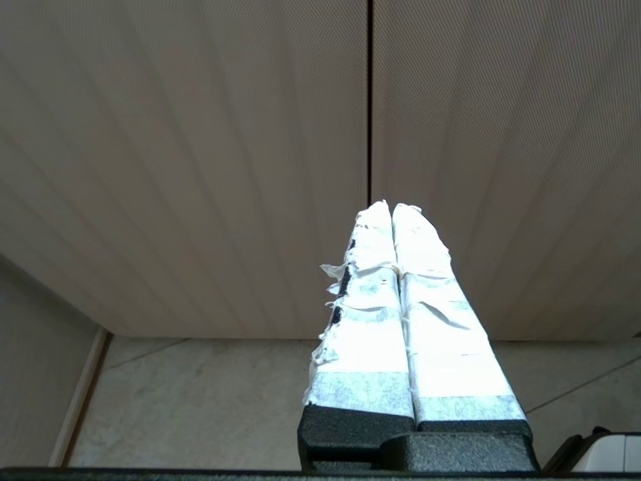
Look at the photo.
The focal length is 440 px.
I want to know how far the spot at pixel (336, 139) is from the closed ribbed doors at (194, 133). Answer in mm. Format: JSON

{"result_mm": 105}

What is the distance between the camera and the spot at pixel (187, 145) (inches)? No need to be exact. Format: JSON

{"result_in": 13}

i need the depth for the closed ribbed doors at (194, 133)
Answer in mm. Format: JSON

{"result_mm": 330}

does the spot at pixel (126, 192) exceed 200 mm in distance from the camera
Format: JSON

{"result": true}

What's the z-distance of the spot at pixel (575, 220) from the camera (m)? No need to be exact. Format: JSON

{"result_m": 0.39}

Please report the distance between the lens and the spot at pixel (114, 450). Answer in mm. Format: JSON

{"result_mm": 694}

